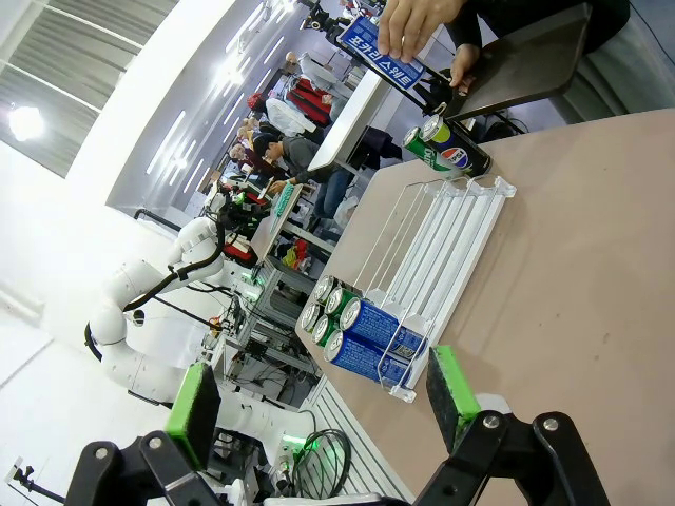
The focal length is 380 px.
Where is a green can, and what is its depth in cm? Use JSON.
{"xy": [413, 142], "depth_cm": 70.1}
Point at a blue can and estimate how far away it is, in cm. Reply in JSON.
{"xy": [362, 318], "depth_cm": 53.6}
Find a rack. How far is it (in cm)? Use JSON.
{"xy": [425, 253], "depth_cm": 71.6}
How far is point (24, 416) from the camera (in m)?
2.178
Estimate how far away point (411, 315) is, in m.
0.633
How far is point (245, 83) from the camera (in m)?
4.765
